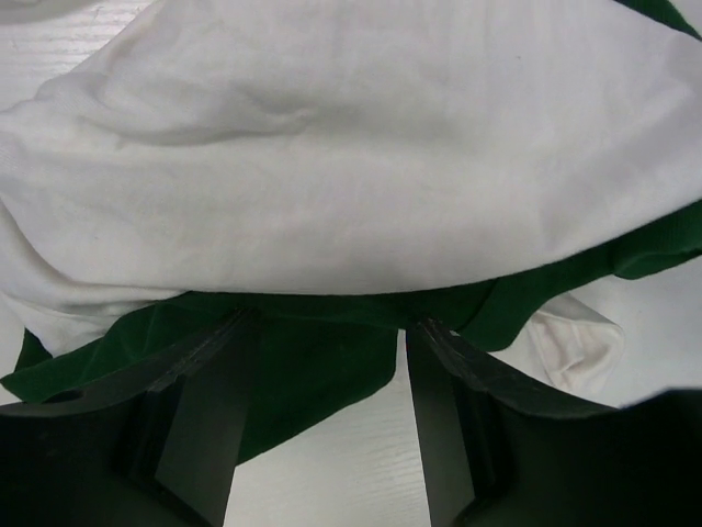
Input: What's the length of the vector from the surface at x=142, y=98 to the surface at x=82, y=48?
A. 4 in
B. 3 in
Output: A
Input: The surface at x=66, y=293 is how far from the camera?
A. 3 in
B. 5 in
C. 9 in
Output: B
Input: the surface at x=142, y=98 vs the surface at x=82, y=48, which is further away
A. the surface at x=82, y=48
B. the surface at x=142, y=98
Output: A
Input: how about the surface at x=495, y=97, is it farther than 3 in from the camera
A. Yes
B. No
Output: A
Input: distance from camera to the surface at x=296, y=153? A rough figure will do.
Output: 5 in
